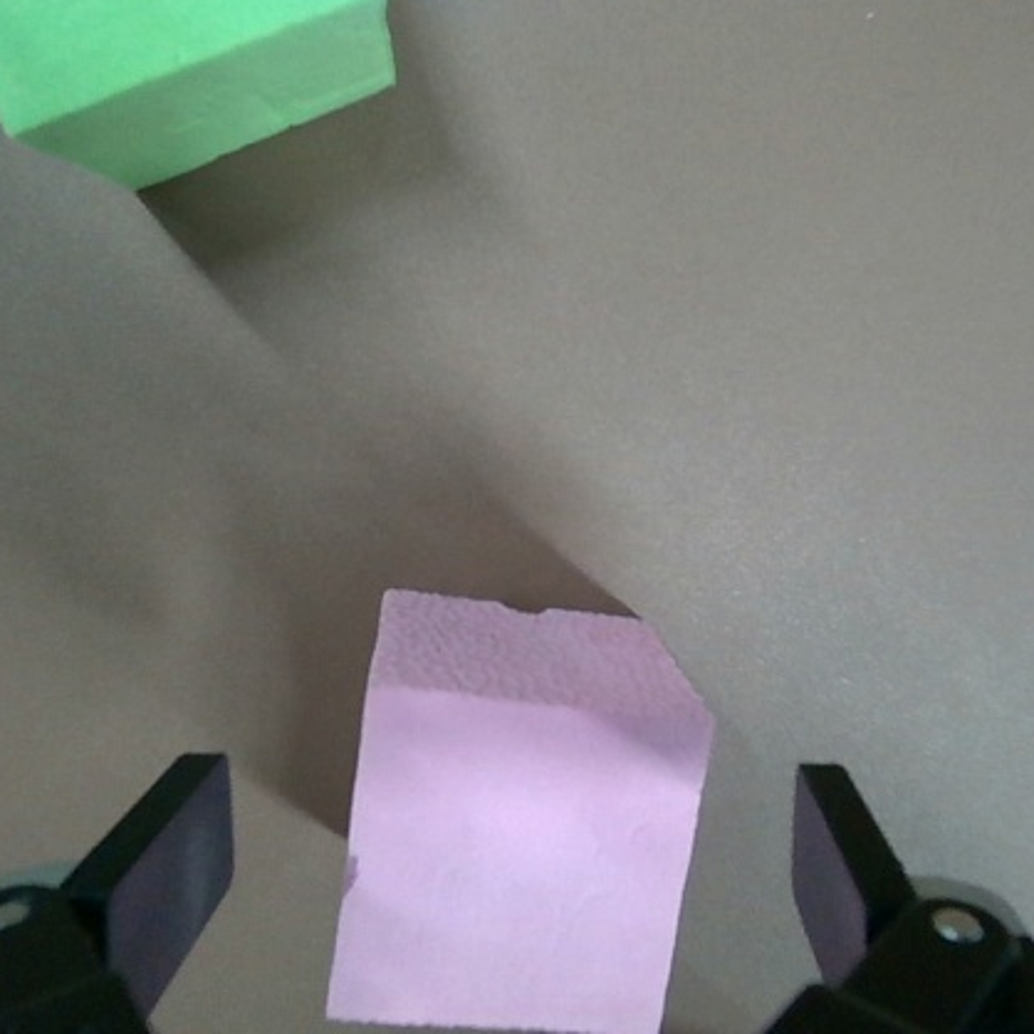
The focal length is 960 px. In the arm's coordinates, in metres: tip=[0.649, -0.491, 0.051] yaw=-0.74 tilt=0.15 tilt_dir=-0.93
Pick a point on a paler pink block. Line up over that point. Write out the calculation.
Paler pink block: pixel (535, 743)
Spot straight below the gripper: (514, 813)
Offset right in the picture ≈ 0.004 m
Offset up in the picture ≈ 0.015 m
Picture right, in the arm's axes = (cos(yaw), sin(yaw)) = (cos(-0.74), sin(-0.74)) = (0.738, -0.674)
Picture up, in the arm's axes = (-sin(yaw), cos(yaw)) = (0.674, 0.738)
Move = offset right × picture right + offset up × picture up = 0.004 × (0.738, -0.674) + 0.015 × (0.674, 0.738) = (0.013, 0.008) m
New position = tip + move = (0.649, -0.491) + (0.013, 0.008) = (0.662, -0.483) m
Distance to move = √(0.013² + 0.008²) = 0.015 m
Lined up already (within 0.02 m)? 0.015 < 0.02, so yes
